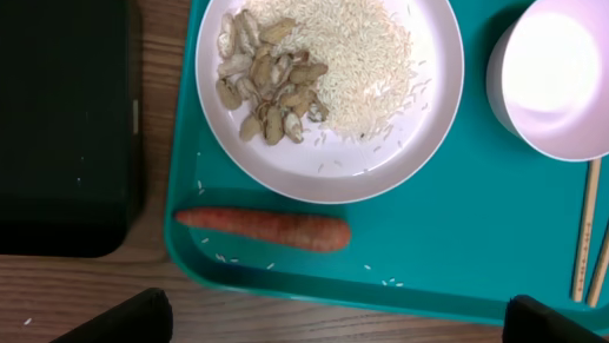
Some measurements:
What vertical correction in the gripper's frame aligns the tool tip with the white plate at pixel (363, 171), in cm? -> down: 5.6 cm
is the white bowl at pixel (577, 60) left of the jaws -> no
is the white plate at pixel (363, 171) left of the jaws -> no
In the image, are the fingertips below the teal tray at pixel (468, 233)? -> yes
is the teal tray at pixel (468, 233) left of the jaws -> no
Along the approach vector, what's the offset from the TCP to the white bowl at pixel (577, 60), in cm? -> 23.3 cm
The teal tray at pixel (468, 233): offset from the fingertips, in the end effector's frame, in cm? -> right: 10.8 cm, down: 11.3 cm, forward: 19.5 cm
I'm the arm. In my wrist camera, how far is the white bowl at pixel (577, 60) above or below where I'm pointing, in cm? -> up: 2.2 cm
